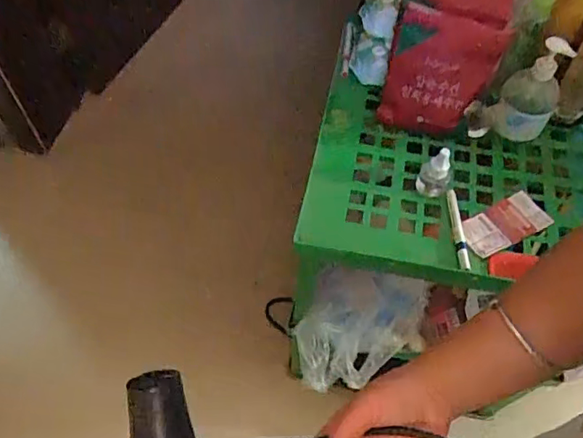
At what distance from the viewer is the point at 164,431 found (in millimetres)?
432

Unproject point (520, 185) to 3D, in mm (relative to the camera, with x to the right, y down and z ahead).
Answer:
(342, -50, 801)

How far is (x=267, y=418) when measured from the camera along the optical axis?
1.36m

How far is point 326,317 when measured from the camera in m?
0.87

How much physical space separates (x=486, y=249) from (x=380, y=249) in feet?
0.49

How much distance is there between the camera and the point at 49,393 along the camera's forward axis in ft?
3.87

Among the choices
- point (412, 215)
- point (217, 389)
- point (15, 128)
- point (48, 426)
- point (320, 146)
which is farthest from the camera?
point (15, 128)

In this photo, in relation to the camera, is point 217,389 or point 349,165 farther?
point 217,389

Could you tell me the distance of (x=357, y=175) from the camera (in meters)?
0.82

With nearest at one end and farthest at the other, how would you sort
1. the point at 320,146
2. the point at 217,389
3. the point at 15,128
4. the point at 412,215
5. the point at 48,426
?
the point at 412,215 → the point at 320,146 → the point at 48,426 → the point at 217,389 → the point at 15,128

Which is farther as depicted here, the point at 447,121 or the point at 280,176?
the point at 280,176

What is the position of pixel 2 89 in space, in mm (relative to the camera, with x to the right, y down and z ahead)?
(-755, -338, 1399)

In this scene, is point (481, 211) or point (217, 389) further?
point (217, 389)

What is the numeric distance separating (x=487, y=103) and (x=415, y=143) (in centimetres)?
12.2

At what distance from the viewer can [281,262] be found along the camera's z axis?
1.30 meters

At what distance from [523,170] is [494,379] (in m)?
0.50

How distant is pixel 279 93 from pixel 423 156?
1.256ft

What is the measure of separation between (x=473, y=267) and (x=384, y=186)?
0.582 ft

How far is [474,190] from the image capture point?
0.80 m

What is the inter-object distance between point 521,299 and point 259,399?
1.04 meters

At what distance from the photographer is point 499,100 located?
815mm

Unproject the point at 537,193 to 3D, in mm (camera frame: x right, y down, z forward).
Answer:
(364, -37, 792)

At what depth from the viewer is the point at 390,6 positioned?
0.86m
